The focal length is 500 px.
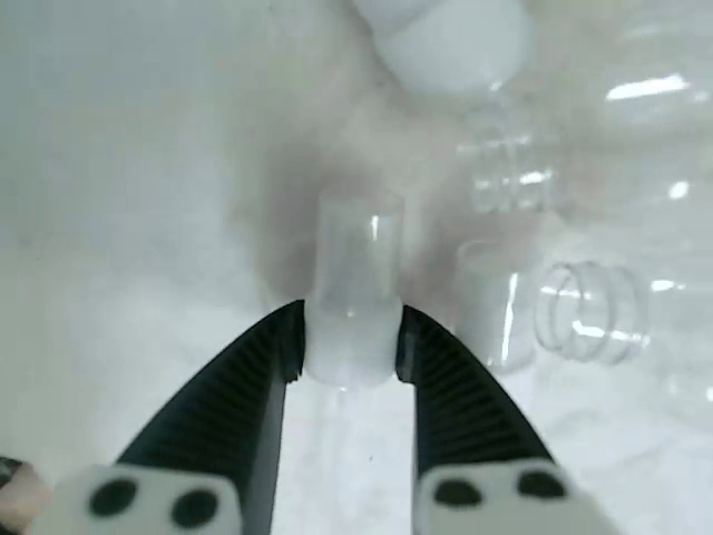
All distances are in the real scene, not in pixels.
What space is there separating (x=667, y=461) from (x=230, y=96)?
16.8 cm

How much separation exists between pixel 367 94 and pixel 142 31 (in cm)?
5.0

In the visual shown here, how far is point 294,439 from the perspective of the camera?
0.158 meters

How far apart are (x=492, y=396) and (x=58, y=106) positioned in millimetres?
116

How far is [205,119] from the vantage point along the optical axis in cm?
11.6

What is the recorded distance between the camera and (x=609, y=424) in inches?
6.02

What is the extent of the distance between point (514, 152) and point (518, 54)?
23 millimetres

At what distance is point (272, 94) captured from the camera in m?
0.114

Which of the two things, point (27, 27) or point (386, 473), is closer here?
point (27, 27)

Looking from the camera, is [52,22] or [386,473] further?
[386,473]

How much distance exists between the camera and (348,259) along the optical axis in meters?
0.118

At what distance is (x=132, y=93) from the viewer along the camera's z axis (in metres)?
0.114

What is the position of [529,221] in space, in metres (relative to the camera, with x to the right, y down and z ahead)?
(0.041, -0.012, 0.127)

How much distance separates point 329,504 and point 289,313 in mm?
78

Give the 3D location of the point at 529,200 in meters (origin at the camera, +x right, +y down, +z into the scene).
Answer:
(0.041, -0.017, 0.125)

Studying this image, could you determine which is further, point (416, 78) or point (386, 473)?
point (386, 473)

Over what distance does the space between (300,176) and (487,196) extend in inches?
1.82

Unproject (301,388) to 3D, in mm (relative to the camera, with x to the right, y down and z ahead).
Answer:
(-19, 36, 150)

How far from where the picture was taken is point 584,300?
135mm

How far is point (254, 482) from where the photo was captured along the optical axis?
0.087 meters

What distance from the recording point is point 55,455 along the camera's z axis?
16.3cm
